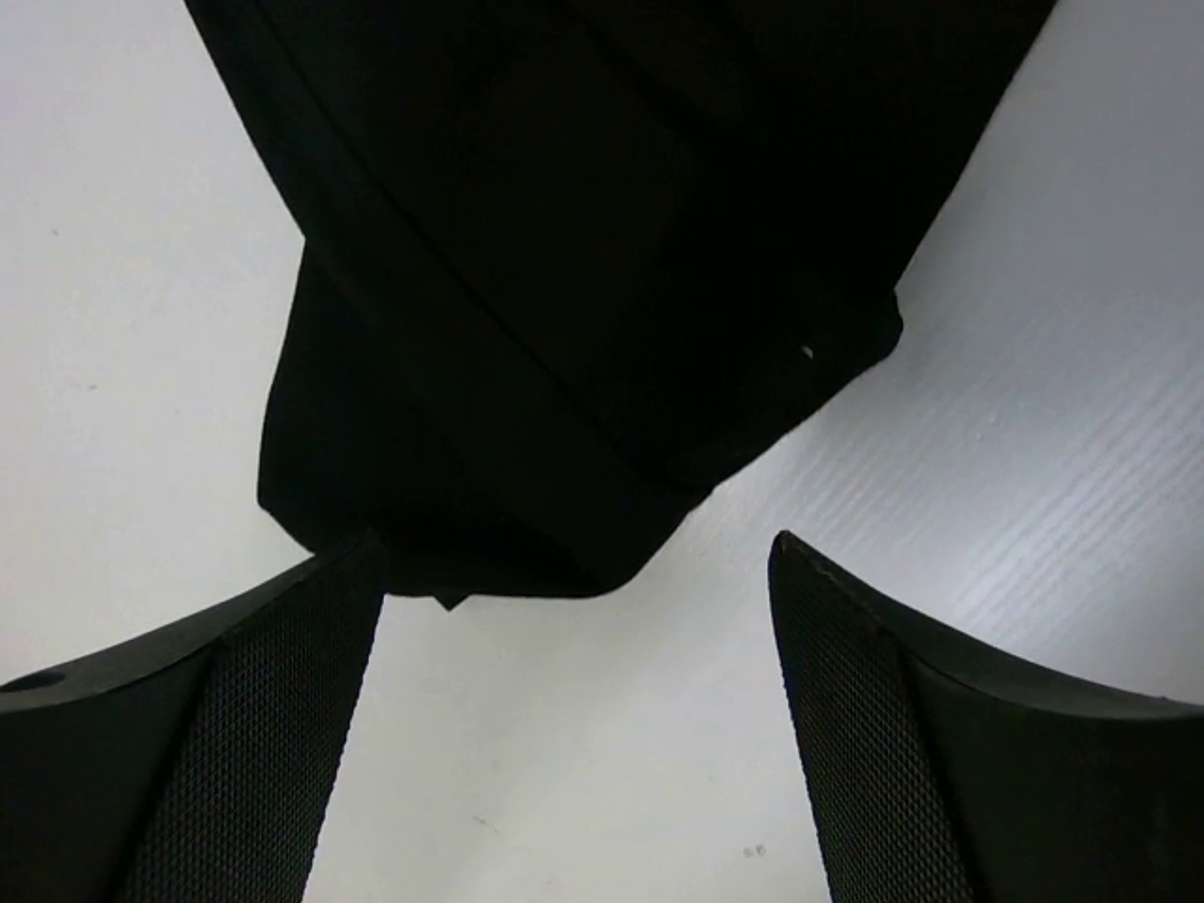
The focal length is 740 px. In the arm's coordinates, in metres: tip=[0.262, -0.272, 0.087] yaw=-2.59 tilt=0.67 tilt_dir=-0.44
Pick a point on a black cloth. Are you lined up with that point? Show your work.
Black cloth: pixel (612, 230)
Where the gripper would land if it went straight down: (652, 467)
Error right in the picture: about -0.012 m
Error up in the picture: about 0.058 m
Picture right, in the arm's axes = (cos(yaw), sin(yaw)) = (cos(-2.59), sin(-2.59)) = (-0.852, -0.524)
Picture up, in the arm's axes = (-sin(yaw), cos(yaw)) = (0.524, -0.852)
Move = error right * picture right + error up * picture up = -0.012 * (-0.852, -0.524) + 0.058 * (0.524, -0.852) = (0.041, -0.043) m
Target = tip + move = (0.262, -0.272) + (0.041, -0.043) = (0.303, -0.315) m
Length of the move = sqrt(0.041^2 + (-0.043)^2) = 0.059 m
Lined up (within 0.02 m)? 0.059 >= 0.02, so no
